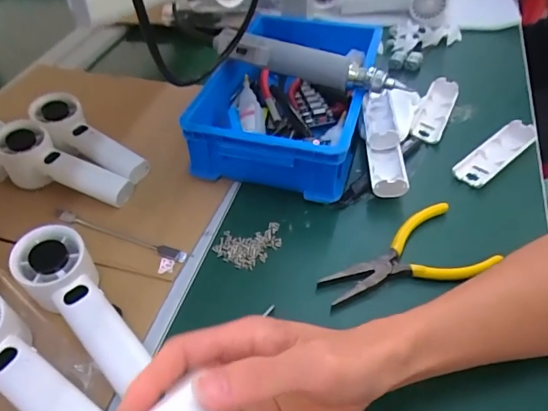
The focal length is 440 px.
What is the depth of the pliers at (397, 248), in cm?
38.8
